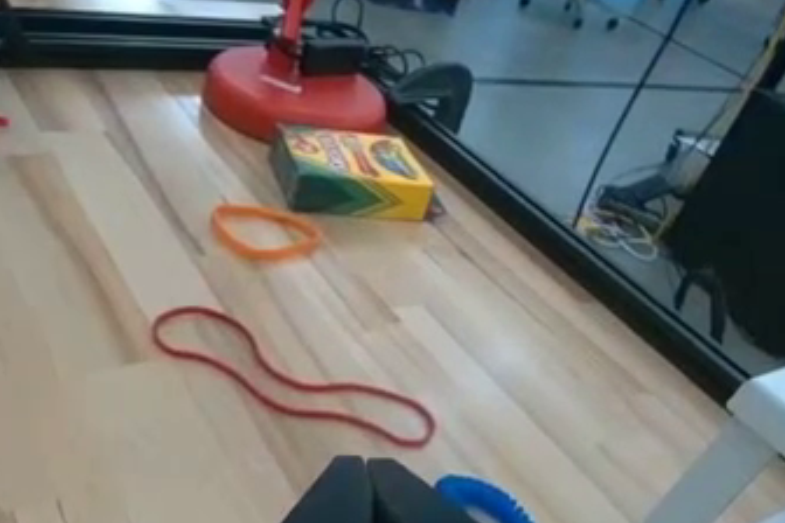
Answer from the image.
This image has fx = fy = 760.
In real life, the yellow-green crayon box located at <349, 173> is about 10.7cm long.
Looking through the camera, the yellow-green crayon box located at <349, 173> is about 49.2cm away.
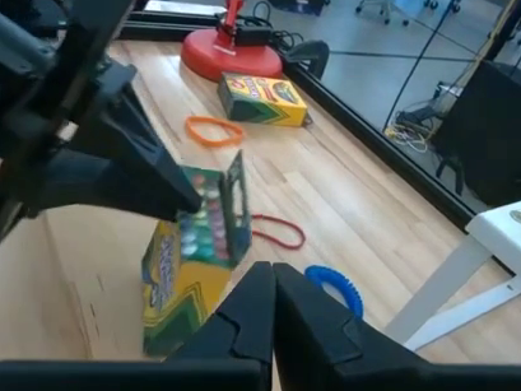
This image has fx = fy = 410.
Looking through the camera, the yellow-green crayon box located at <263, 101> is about 48.8cm away.
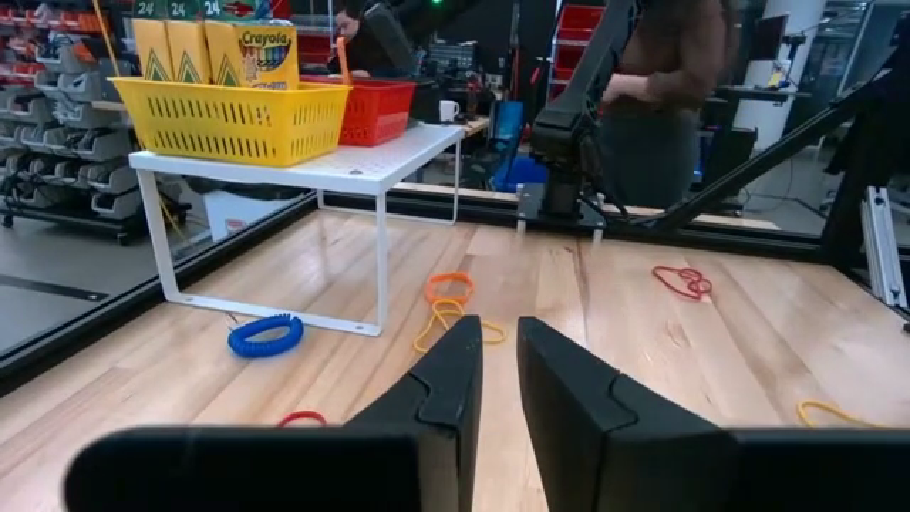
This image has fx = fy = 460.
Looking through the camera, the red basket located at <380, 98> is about 43.0cm away.
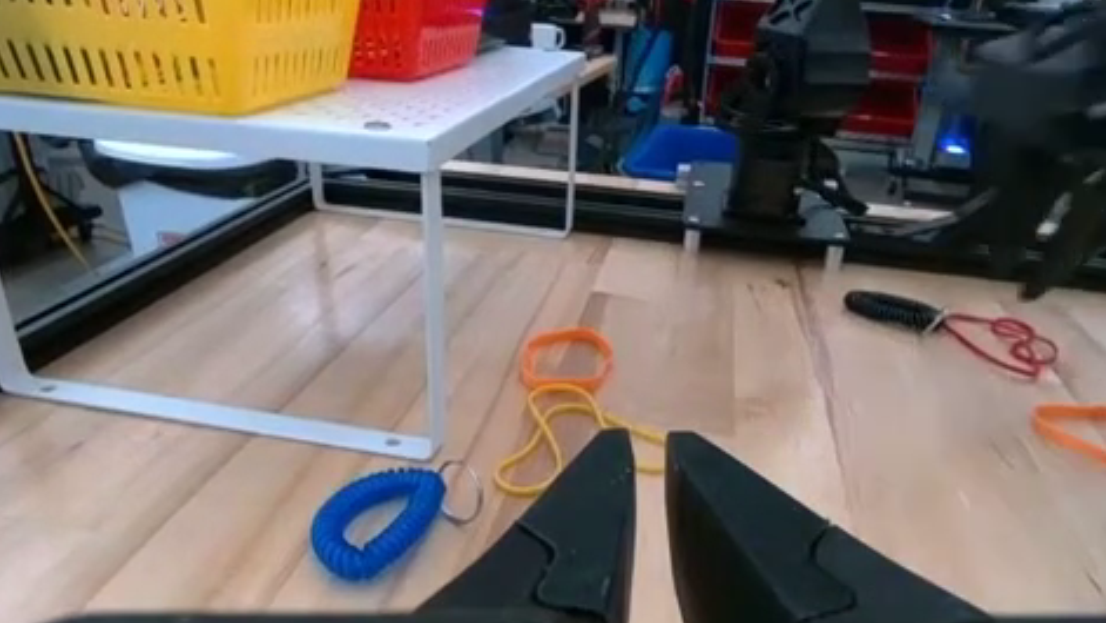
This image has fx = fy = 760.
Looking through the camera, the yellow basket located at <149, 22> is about 25.2cm away.
